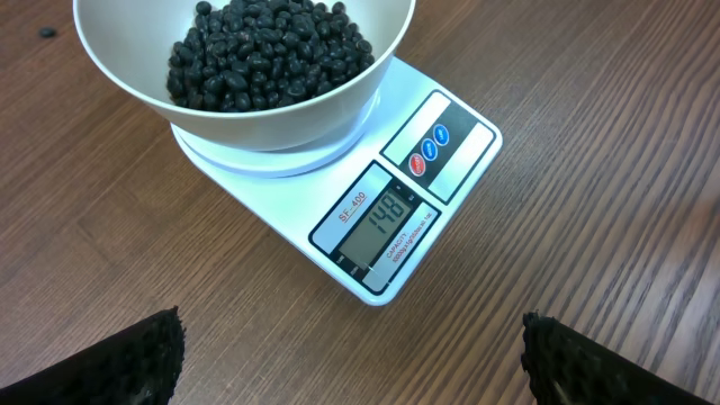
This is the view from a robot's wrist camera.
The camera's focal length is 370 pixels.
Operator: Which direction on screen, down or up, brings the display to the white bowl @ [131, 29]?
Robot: Up
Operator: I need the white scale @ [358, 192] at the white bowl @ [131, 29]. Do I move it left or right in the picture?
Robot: Left
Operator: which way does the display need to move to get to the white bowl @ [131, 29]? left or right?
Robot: Left
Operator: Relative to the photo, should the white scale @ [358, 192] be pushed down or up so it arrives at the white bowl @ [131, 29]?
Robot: Up
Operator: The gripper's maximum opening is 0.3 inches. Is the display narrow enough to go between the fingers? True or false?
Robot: False
